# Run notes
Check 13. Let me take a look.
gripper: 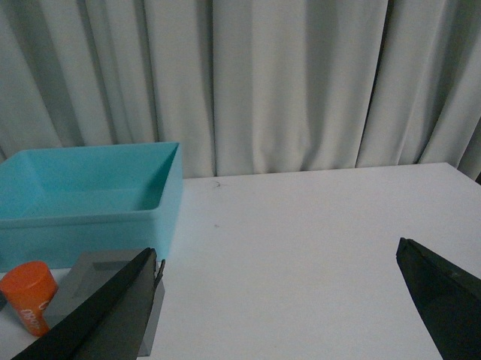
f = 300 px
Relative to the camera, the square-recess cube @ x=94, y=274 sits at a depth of 34.7 cm.
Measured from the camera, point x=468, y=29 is 54.6 cm away.
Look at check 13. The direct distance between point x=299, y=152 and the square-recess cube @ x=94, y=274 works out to 47.8 cm.
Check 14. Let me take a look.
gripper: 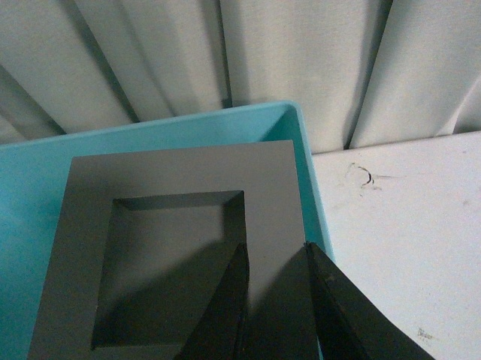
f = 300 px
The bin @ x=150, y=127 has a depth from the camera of 23.4 cm.
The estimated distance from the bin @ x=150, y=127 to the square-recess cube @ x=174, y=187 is 14.7 cm.
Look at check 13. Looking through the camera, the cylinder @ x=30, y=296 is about 31.9 cm away.
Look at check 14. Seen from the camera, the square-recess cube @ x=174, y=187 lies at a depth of 10.3 cm.
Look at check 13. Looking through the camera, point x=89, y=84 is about 54.9 cm away.
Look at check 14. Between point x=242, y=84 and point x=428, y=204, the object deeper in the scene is point x=428, y=204.
